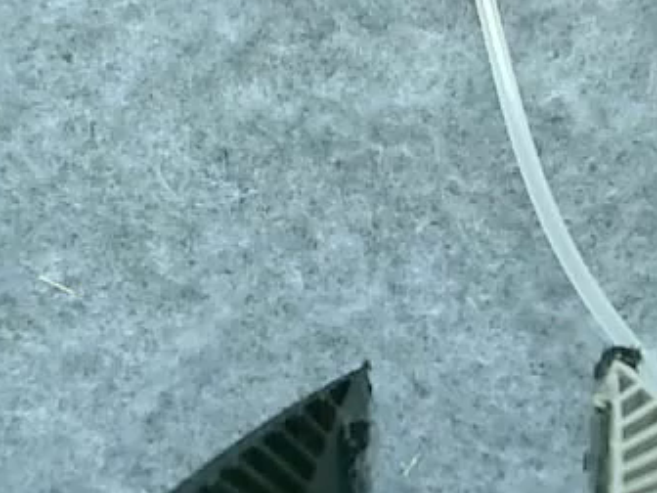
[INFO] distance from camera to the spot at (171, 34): 15 cm
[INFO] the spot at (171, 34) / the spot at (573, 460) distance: 10 cm
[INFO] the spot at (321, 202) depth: 14 cm
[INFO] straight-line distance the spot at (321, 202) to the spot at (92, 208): 4 cm
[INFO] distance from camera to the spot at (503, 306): 13 cm
